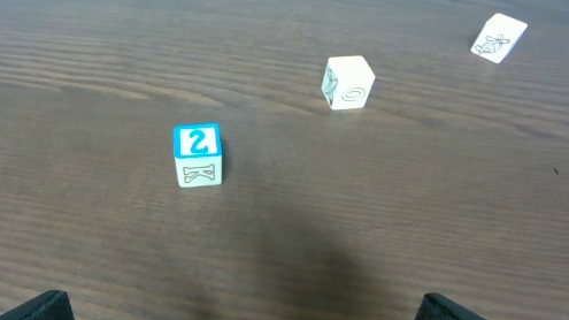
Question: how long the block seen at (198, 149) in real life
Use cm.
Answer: 4.1 cm

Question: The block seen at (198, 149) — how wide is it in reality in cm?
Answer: 2.9 cm

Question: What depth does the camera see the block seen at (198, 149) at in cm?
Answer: 23.6 cm

